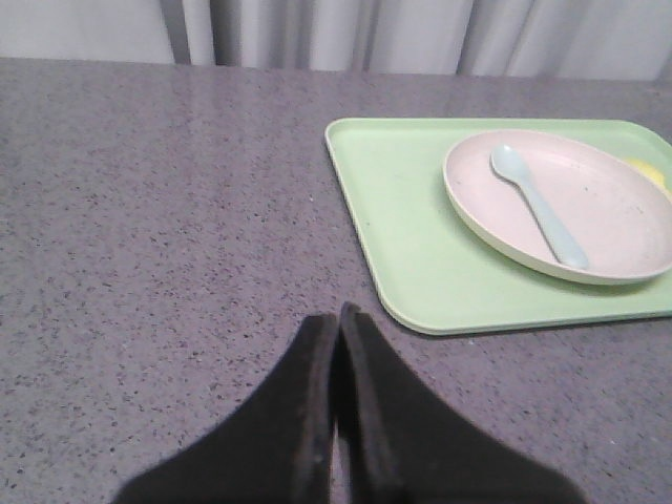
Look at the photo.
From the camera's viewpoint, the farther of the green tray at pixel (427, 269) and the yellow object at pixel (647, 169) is the yellow object.
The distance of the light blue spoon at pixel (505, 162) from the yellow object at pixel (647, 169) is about sixteen centimetres.
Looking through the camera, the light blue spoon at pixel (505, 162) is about forty-nine centimetres away.
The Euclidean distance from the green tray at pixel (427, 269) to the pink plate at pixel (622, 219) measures twenty centimetres.
